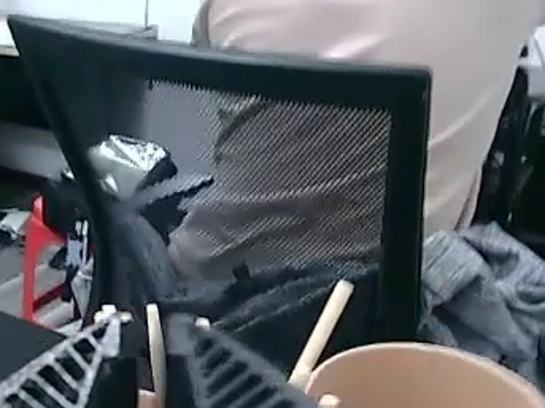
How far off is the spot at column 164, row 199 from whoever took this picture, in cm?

74.8 centimeters

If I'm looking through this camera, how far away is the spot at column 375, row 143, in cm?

62.2 centimeters

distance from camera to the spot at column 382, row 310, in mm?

690 millimeters

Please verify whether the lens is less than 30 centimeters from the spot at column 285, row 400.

yes

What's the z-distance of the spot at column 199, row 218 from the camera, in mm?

727 millimeters

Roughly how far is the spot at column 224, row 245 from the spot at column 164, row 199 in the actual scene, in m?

0.085 meters

